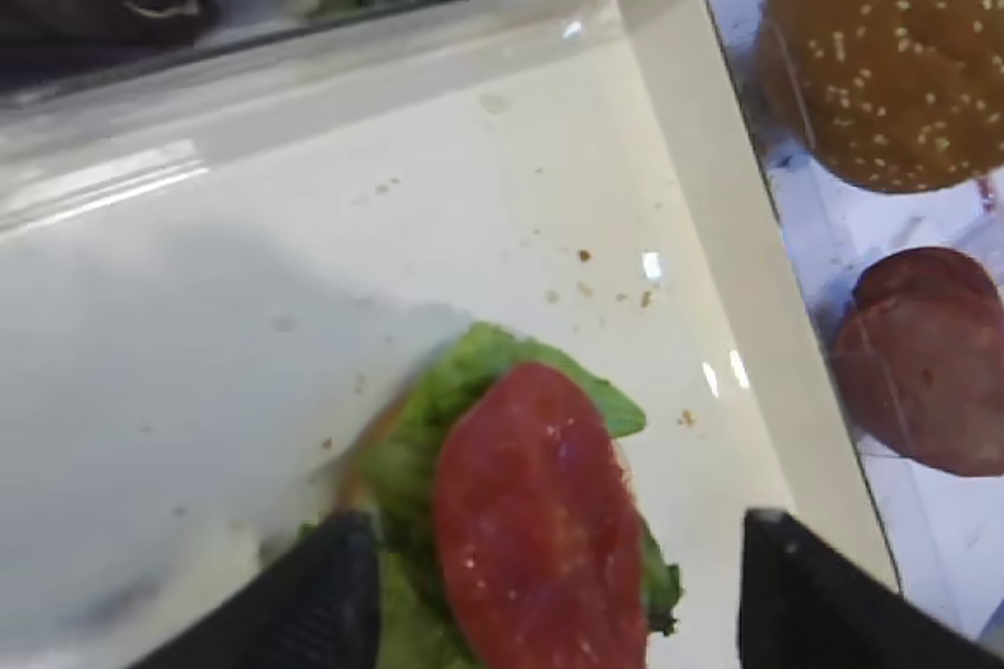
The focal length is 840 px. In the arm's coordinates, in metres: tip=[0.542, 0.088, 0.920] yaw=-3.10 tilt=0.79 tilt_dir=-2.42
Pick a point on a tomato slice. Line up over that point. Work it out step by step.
Tomato slice: at (540, 545)
Spot straight below the gripper: (318, 529)
Gap right in the image: about 0.031 m
Gap up in the image: about -0.002 m
Image right, in the arm's axes = (cos(yaw), sin(yaw)) = (cos(-3.10), sin(-3.10)) = (-0.999, -0.042)
Image up, in the arm's axes = (-sin(yaw), cos(yaw)) = (0.042, -0.999)
Move = gap right * image right + gap up * image up = 0.031 * (-0.999, -0.042) + (-0.002) * (0.042, -0.999) = (-0.031, 0.001) m
Target = tip + move = (0.542, 0.088) + (-0.031, 0.001) = (0.511, 0.089) m
Length of the move = sqrt((-0.031)^2 + 0.001^2) = 0.031 m
Lined up already (within 0.02 m)? 0.031 >= 0.02, so no
